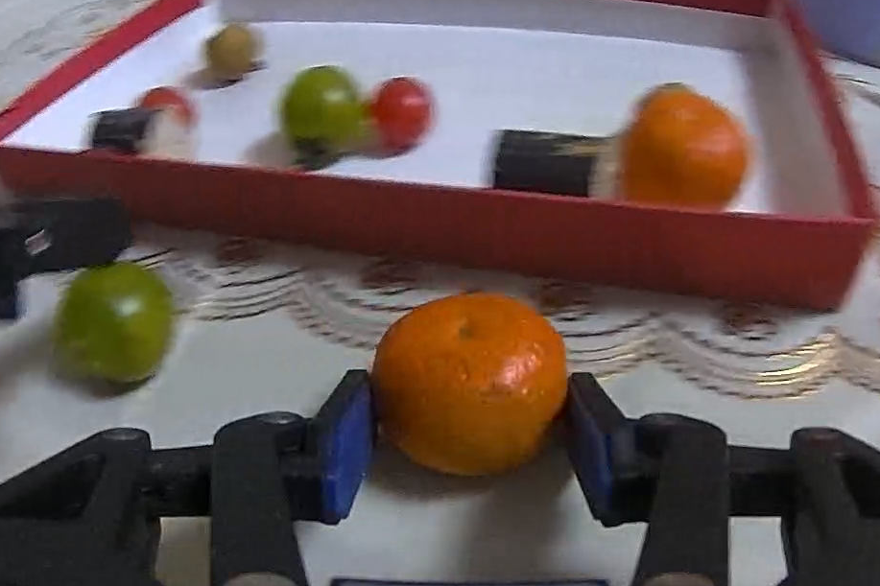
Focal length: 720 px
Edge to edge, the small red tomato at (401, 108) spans 0.9 in.
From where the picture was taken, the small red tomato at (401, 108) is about 10.3 in away.
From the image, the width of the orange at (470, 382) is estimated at 1.4 in.
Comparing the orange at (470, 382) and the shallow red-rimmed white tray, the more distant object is the shallow red-rimmed white tray.
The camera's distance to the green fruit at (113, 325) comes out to 6.6 in.
